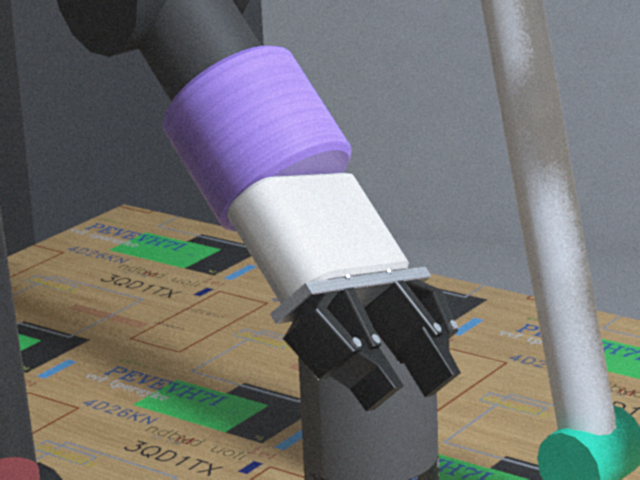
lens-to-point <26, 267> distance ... 2.04 meters
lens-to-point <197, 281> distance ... 1.99 meters
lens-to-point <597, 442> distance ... 1.33 meters
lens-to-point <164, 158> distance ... 2.45 meters
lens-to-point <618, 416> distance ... 1.36 meters
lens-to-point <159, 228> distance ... 2.13 meters
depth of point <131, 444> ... 1.65 meters
